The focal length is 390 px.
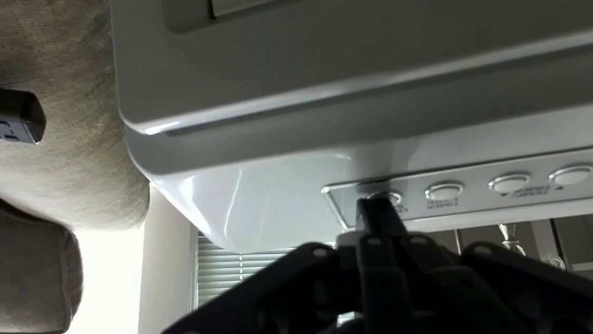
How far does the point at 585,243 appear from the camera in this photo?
145.8 cm

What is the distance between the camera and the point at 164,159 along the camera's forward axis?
16.1 centimetres

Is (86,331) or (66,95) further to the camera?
(86,331)

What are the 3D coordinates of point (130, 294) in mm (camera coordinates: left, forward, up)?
(444, 1051, -341)

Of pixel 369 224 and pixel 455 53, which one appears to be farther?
pixel 369 224

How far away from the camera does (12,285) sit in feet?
2.172

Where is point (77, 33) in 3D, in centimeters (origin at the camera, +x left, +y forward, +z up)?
(16.4, 30.0, 10.0)

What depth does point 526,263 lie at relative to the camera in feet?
0.363

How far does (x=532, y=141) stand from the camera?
0.444ft

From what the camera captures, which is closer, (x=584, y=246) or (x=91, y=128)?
(x=91, y=128)

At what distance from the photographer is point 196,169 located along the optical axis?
15.7cm

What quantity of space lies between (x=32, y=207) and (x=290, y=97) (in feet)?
2.059

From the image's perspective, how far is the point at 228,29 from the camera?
0.453ft

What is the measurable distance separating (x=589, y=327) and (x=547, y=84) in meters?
0.072

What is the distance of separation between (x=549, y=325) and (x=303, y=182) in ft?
0.316

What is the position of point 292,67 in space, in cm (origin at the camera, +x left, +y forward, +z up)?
(0.1, 12.9, 3.3)

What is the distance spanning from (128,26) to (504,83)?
0.443 ft

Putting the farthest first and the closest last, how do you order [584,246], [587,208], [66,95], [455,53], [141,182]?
[584,246]
[141,182]
[66,95]
[587,208]
[455,53]

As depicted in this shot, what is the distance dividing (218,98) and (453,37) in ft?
0.254

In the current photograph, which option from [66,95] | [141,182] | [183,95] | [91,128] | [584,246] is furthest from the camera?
[584,246]

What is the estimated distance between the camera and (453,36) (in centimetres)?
11.6

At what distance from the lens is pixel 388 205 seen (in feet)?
0.515

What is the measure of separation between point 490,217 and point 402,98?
0.095 m
